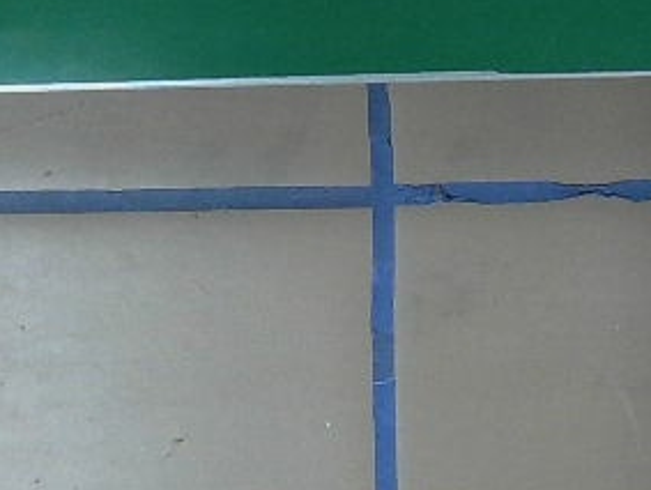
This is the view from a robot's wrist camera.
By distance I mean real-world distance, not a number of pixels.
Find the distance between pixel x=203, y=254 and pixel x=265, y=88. About 79 millimeters
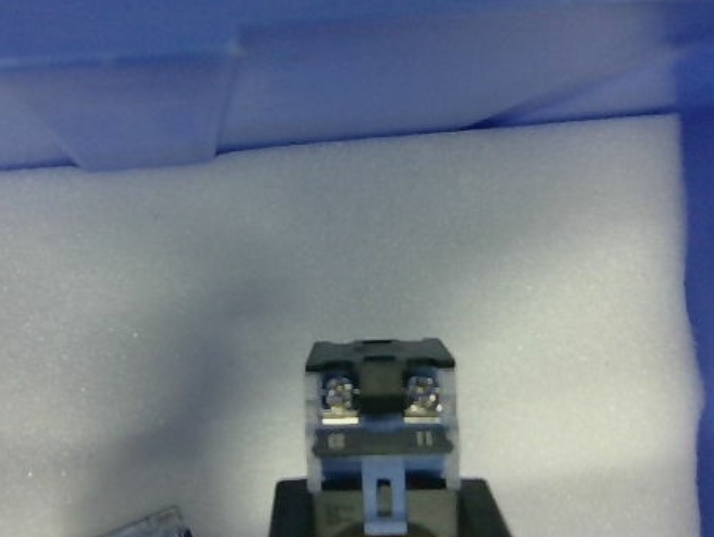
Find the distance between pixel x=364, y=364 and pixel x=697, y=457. About 134 millimeters
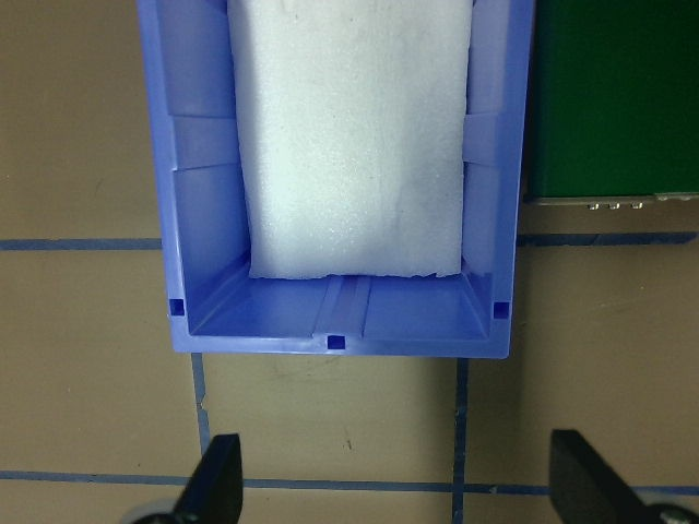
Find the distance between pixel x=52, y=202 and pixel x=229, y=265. About 188 millimeters
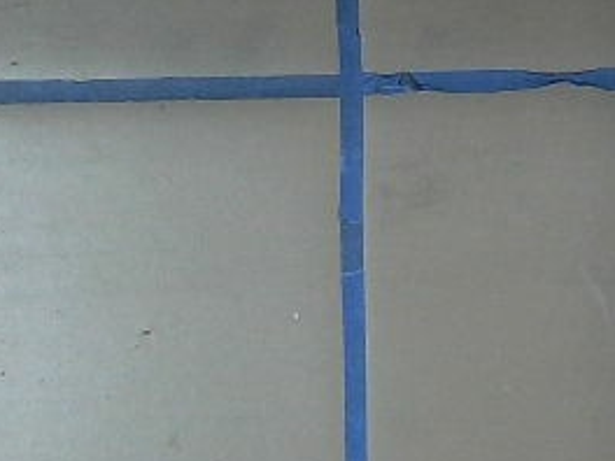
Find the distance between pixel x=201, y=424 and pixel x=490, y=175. About 175 millimeters
